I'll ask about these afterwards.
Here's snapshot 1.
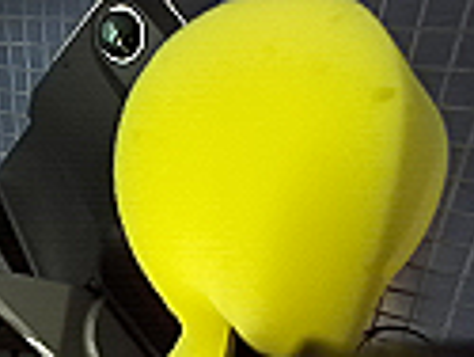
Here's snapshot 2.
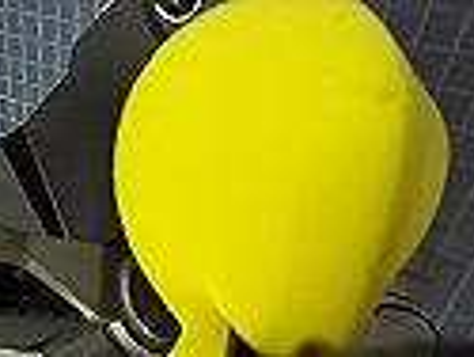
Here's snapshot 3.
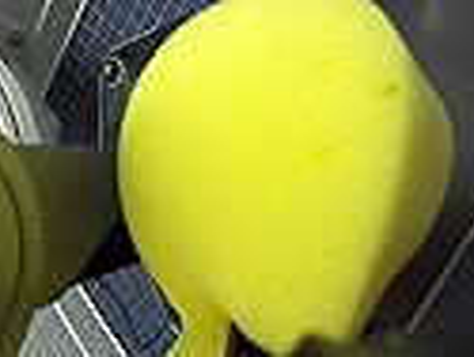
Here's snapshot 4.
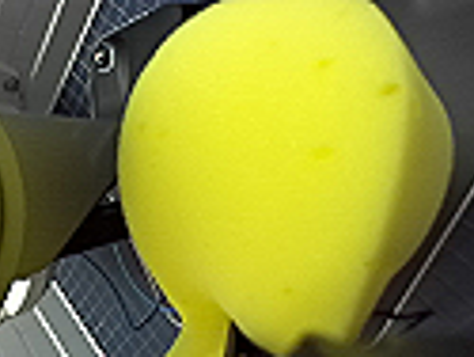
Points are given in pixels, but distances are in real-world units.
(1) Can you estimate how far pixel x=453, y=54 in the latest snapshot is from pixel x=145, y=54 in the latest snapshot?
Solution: 43.6 centimeters.
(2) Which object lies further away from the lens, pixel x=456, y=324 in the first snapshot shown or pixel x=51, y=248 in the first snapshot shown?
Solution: Pixel x=456, y=324 in the first snapshot shown.
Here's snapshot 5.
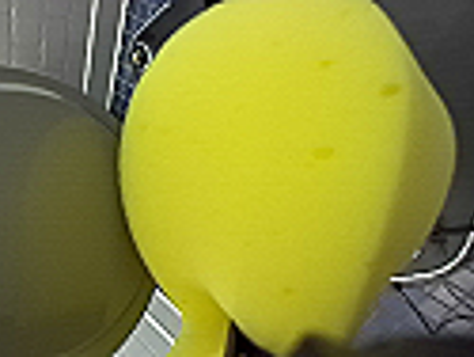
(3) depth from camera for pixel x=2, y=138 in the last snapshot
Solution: 11.1 centimeters.
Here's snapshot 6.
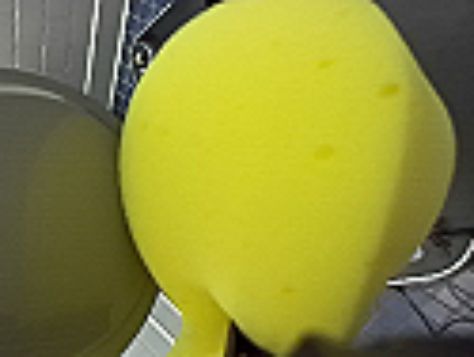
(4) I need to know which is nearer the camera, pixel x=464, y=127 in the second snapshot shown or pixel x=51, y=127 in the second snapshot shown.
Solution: Pixel x=51, y=127 in the second snapshot shown.
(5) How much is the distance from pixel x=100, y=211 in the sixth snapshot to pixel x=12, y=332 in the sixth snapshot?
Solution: 5.1 centimeters.
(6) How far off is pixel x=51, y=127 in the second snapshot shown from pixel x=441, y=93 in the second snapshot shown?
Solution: 58.7 centimeters.
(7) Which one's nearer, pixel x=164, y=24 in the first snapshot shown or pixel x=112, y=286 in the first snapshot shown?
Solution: Pixel x=164, y=24 in the first snapshot shown.
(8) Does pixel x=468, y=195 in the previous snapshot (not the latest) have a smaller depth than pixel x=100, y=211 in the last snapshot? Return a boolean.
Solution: False
